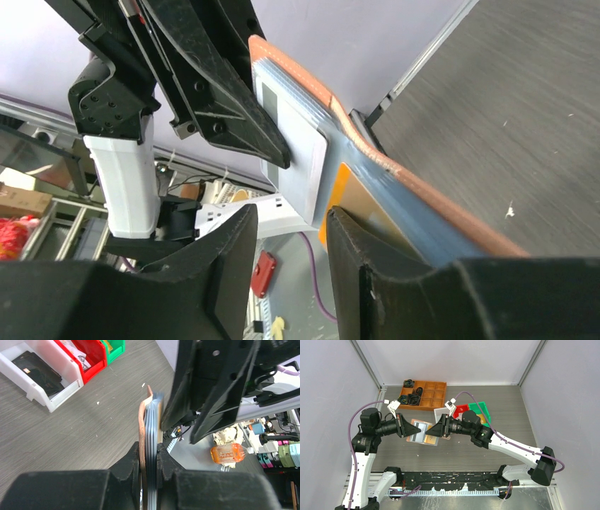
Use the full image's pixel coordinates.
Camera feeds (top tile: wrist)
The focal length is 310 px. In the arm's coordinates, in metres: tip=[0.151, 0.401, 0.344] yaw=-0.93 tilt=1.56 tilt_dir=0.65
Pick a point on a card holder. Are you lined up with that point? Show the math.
Card holder: at (396, 180)
Spot straight below the gripper: (571, 312)
Offset right in the picture ≈ 0.055 m, ignoring height (the point only appears left of the landing spot because of the viewpoint)
Offset up in the picture ≈ -0.012 m, ignoring height (the point only appears above the landing spot because of the viewpoint)
Picture right, in the arm's axes = (cos(yaw), sin(yaw)) = (cos(-0.93), sin(-0.93)) = (0.598, -0.802)
Picture up, in the arm's axes = (-sin(yaw), cos(yaw)) = (0.802, 0.598)
Move = offset right × picture right + offset up × picture up = 0.055 × (0.598, -0.802) + (-0.012) × (0.802, 0.598) = (0.023, -0.051) m
New position = tip + move = (0.151, 0.401) + (0.023, -0.051) = (0.174, 0.350) m
Length of the move = √(0.023² + (-0.051)²) = 0.056 m
Lined up (within 0.02 m)? 0.056 ≥ 0.02, so no
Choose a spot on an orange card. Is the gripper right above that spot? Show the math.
Orange card: at (338, 192)
Spot straight below the gripper: (571, 312)
Offset right in the picture ≈ 0.020 m, ignoring height (the point only appears left of the landing spot because of the viewpoint)
Offset up in the picture ≈ 0.004 m
Picture right, in the arm's axes = (cos(yaw), sin(yaw)) = (cos(-0.93), sin(-0.93)) = (0.598, -0.802)
Picture up, in the arm's axes = (-sin(yaw), cos(yaw)) = (0.802, 0.598)
Move = offset right × picture right + offset up × picture up = 0.020 × (0.598, -0.802) + 0.004 × (0.802, 0.598) = (0.015, -0.014) m
New position = tip + move = (0.151, 0.401) + (0.015, -0.014) = (0.166, 0.387) m
Length of the move = √(0.015² + (-0.014)²) = 0.021 m
Lined up (within 0.02 m)? 0.021 ≥ 0.02, so no
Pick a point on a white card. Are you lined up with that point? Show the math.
White card: at (293, 138)
Spot straight below the gripper: (571, 312)
Offset right in the picture ≈ 0.018 m, ignoring height (the point only appears left of the landing spot because of the viewpoint)
Offset up in the picture ≈ 0.029 m
Picture right, in the arm's axes = (cos(yaw), sin(yaw)) = (cos(-0.93), sin(-0.93)) = (0.598, -0.802)
Picture up, in the arm's axes = (-sin(yaw), cos(yaw)) = (0.802, 0.598)
Move = offset right × picture right + offset up × picture up = 0.018 × (0.598, -0.802) + 0.029 × (0.802, 0.598) = (0.034, 0.003) m
New position = tip + move = (0.151, 0.401) + (0.034, 0.003) = (0.185, 0.404) m
Length of the move = √(0.034² + 0.003²) = 0.034 m
Lined up (within 0.02 m)? 0.034 ≥ 0.02, so no
